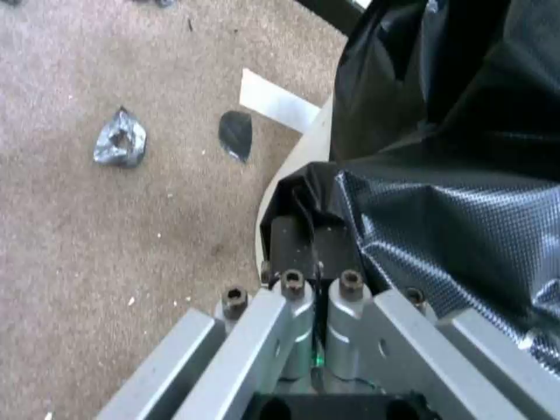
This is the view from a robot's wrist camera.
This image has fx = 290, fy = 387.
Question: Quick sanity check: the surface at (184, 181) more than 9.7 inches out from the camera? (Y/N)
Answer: Y

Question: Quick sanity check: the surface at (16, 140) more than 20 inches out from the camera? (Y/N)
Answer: N

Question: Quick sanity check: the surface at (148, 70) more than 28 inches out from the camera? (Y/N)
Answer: N

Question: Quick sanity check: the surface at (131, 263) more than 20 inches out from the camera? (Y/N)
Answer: N

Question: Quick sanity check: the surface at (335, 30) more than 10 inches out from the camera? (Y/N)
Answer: Y

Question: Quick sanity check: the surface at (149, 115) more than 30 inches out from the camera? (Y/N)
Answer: N

